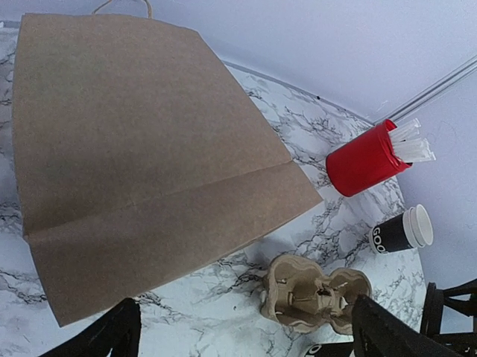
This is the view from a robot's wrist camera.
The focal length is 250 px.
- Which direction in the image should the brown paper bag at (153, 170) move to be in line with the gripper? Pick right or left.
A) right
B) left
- A) right
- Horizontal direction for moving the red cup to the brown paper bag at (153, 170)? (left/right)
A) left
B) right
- A) left
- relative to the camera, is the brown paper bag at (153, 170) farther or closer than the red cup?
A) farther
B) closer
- B) closer
